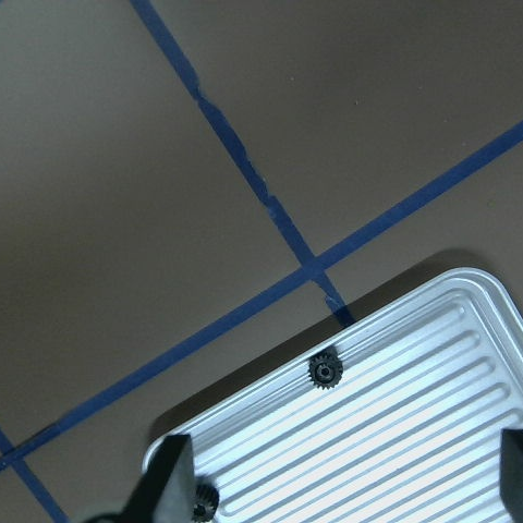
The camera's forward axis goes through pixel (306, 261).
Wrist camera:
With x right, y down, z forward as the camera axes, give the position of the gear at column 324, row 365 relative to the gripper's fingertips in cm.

-0.1, 0.8, 15.7

